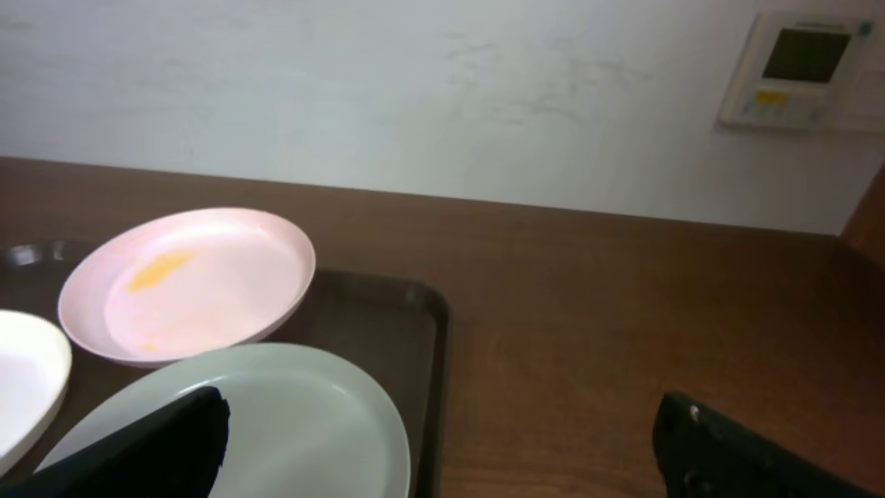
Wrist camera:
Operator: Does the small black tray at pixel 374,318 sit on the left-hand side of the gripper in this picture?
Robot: Yep
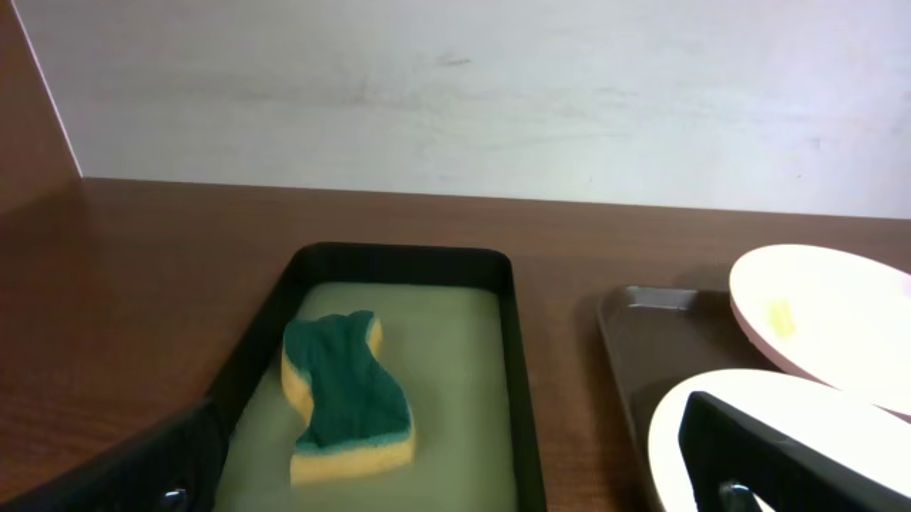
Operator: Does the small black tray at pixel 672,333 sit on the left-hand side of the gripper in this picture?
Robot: Nope
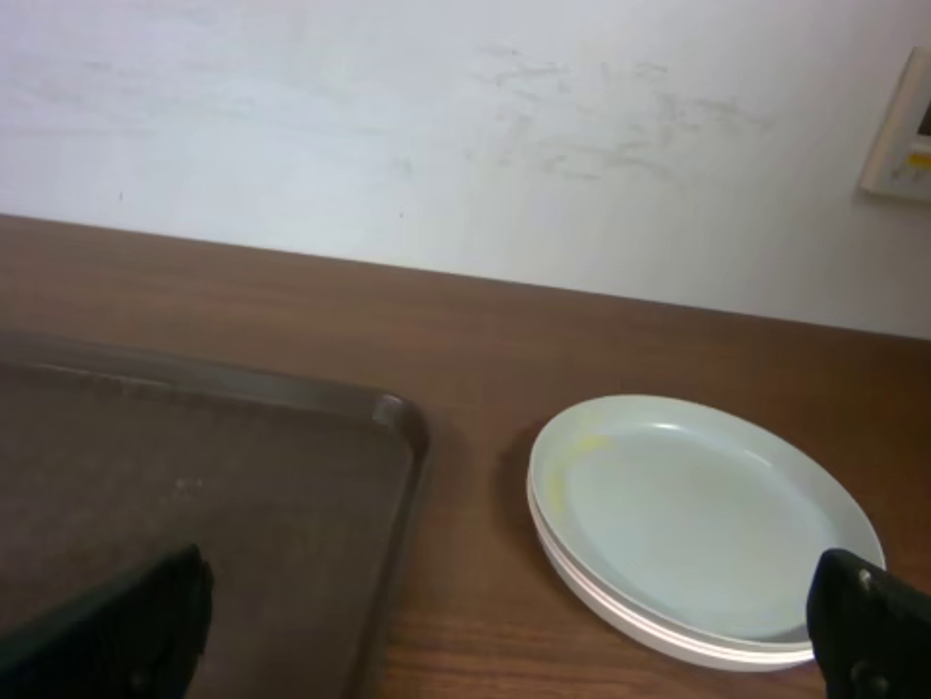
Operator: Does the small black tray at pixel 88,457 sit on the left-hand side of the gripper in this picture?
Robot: Yep
